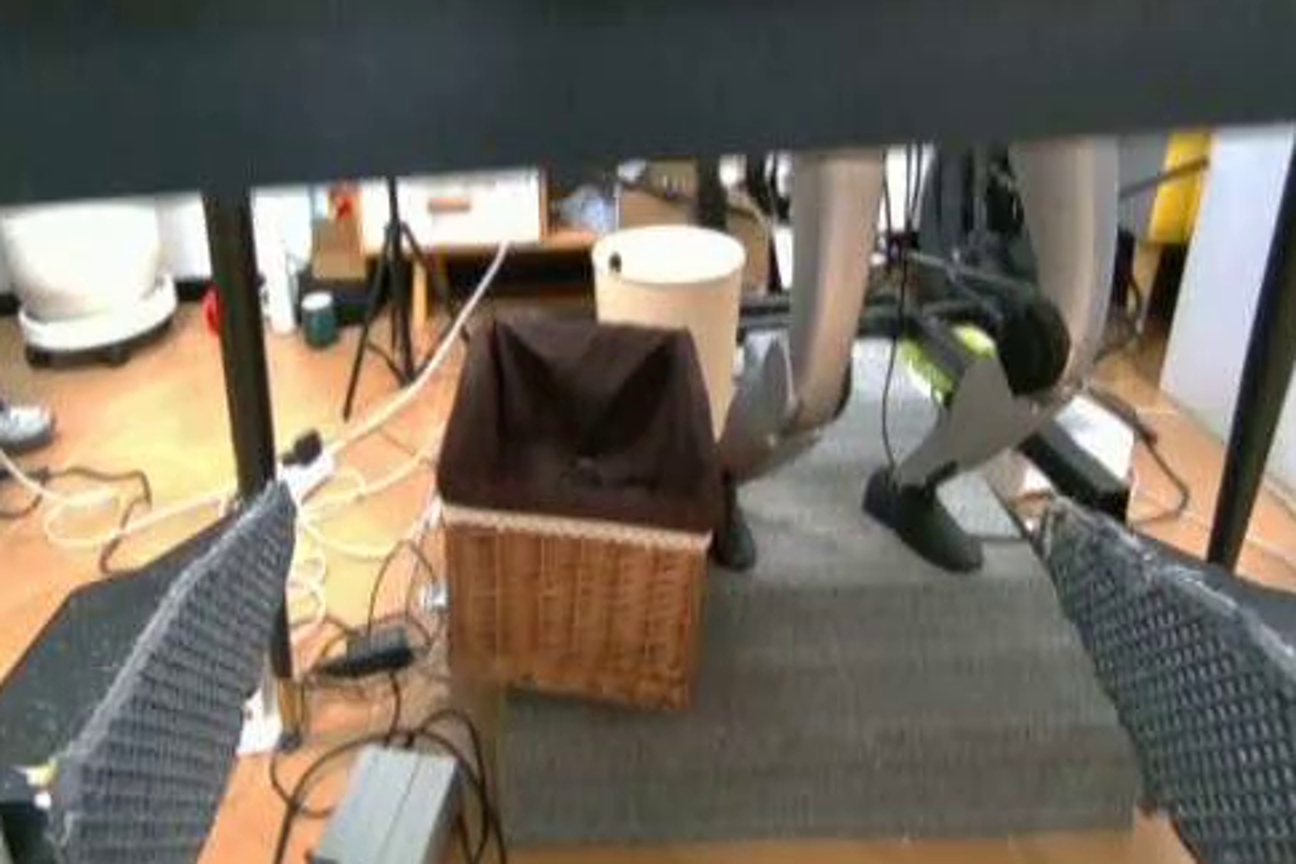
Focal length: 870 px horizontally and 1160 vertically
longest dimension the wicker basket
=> The length of the wicker basket is about 29.5 cm.
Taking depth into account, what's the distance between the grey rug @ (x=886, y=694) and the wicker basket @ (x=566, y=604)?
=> The distance from the grey rug @ (x=886, y=694) to the wicker basket @ (x=566, y=604) is 40.8 cm.
